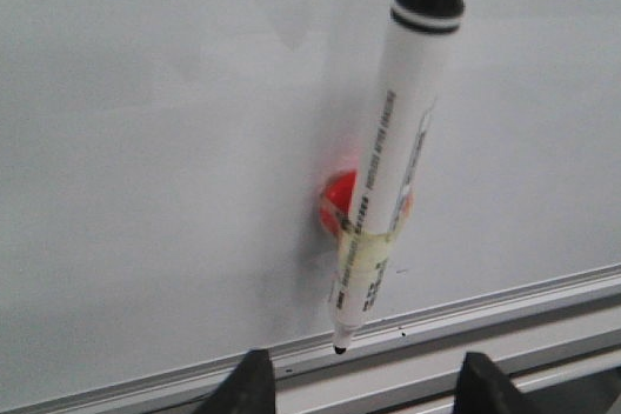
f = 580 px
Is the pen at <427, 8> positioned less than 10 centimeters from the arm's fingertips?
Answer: Yes.
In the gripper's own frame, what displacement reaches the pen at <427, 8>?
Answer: Right: 1.3 centimeters, up: 7.2 centimeters, forward: 3.5 centimeters.
